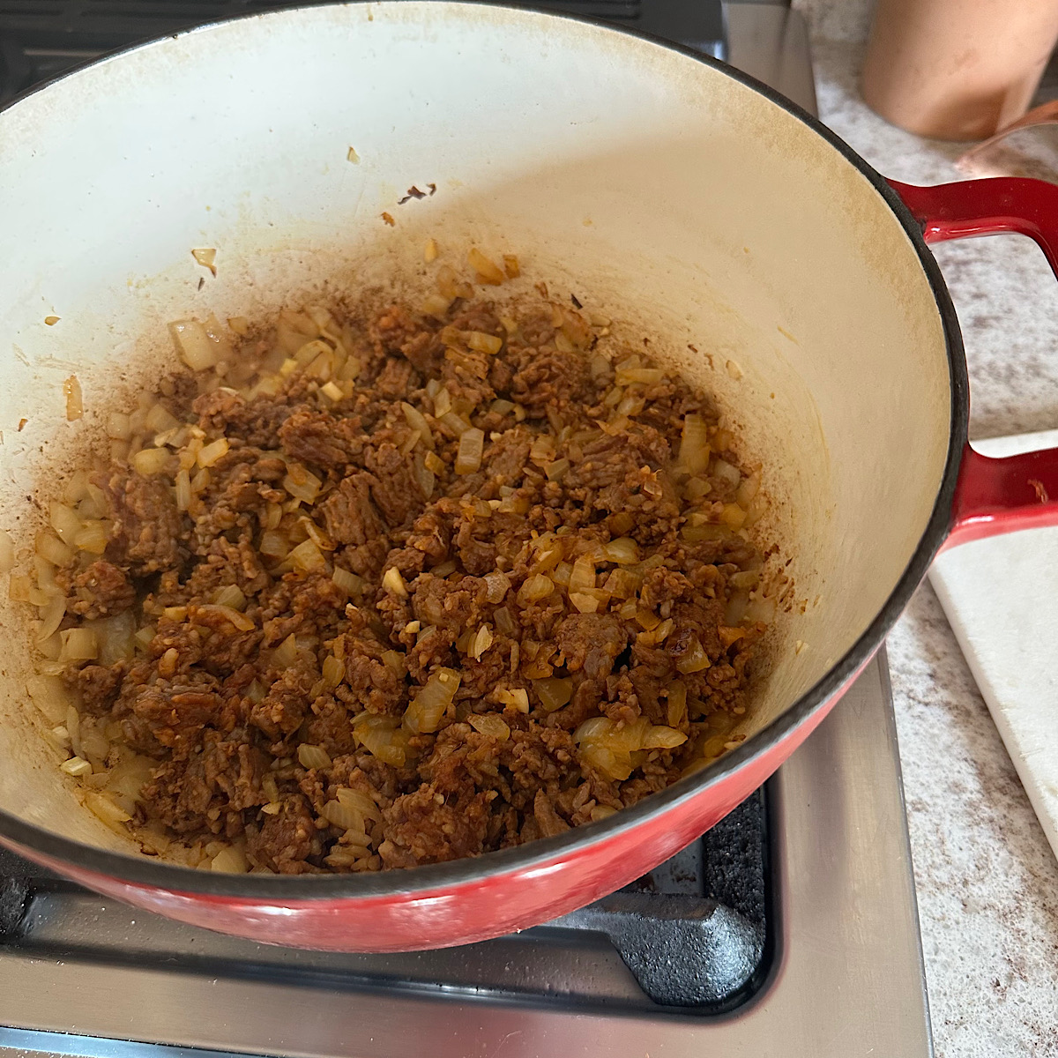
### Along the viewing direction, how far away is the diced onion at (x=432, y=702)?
Its depth is about 0.370 metres.

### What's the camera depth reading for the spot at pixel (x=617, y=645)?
It's 0.374 metres away.

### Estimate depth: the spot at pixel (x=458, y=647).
Maybe 0.380 metres.

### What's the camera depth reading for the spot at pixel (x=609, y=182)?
Maybe 0.419 metres.

